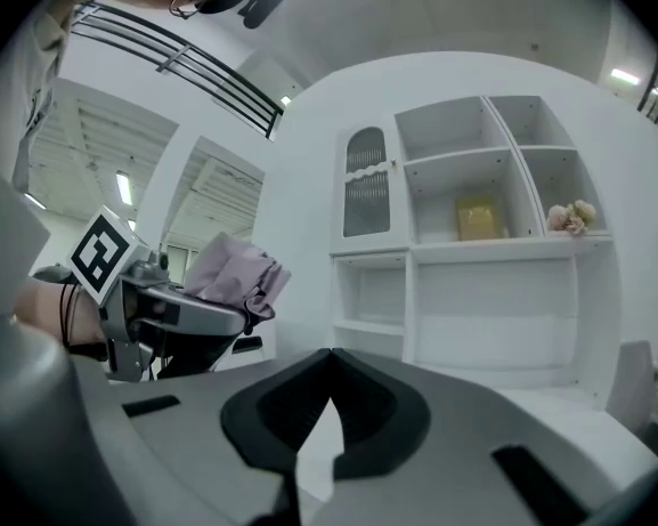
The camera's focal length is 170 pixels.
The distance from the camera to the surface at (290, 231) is 1.2 m.
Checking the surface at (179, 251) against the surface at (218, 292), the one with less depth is the surface at (218, 292).
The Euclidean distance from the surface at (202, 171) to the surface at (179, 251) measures 5.3 m.
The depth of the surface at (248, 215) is 3.4 m.
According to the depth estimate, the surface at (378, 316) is 0.7 m from the camera.
